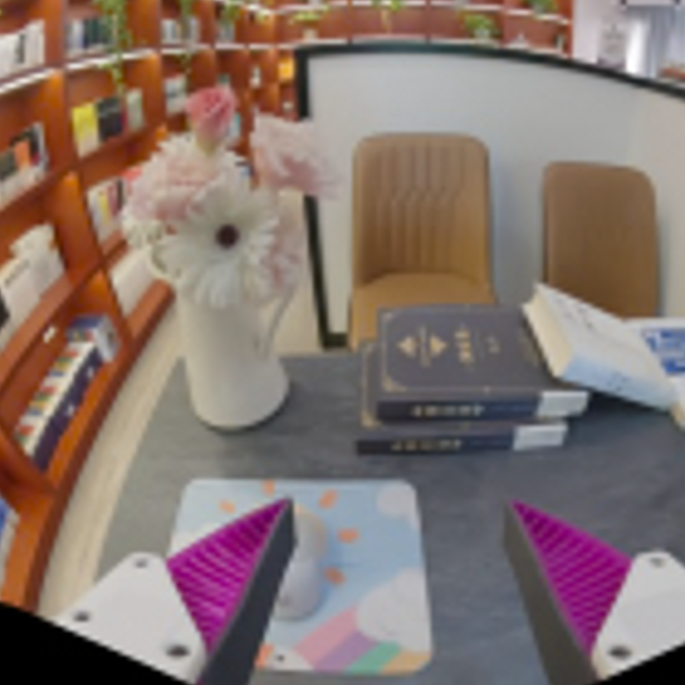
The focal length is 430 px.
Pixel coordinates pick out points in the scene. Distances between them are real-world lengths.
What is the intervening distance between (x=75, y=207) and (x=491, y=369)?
1.644 m

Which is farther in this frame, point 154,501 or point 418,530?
point 154,501

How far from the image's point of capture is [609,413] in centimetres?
46.3

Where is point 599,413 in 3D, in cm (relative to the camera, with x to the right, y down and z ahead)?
(32.2, 9.1, 46.7)

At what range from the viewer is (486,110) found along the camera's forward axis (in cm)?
114.6

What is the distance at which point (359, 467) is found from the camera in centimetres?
45.0

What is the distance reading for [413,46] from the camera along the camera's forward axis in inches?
41.51

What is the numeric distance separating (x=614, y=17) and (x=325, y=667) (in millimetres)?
5266

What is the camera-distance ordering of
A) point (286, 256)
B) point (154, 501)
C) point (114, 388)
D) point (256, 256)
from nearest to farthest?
point (256, 256), point (286, 256), point (154, 501), point (114, 388)

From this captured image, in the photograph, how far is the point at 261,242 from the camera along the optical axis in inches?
13.20

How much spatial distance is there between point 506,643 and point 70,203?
5.999 feet

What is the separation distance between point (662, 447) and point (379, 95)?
120.9 cm

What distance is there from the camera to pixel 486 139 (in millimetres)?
1203

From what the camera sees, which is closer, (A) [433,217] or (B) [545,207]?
(B) [545,207]

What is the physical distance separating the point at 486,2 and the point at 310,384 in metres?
4.687

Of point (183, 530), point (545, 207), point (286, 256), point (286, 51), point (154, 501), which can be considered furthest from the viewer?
point (286, 51)

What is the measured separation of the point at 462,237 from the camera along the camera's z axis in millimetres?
1241

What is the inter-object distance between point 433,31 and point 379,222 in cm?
368.6

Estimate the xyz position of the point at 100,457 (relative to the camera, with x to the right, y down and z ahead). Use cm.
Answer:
(-95.4, 43.8, 142.2)

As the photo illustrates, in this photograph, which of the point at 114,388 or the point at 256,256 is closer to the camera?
the point at 256,256

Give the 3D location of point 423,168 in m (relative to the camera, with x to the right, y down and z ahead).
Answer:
(0.227, -0.512, 1.172)

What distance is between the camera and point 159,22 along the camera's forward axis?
5.212 ft

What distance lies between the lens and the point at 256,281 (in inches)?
13.75
